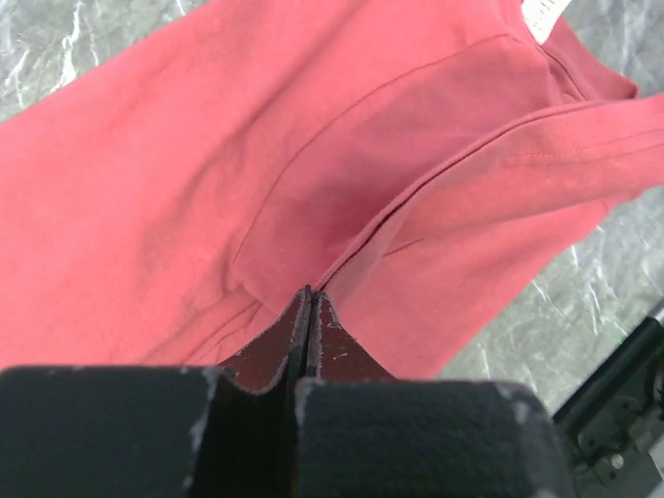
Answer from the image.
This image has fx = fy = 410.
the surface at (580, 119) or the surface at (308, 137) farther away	The surface at (308, 137).
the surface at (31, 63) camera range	182 millimetres.
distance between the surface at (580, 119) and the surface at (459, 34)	102 millimetres.
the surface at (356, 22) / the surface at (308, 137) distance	72 millimetres.
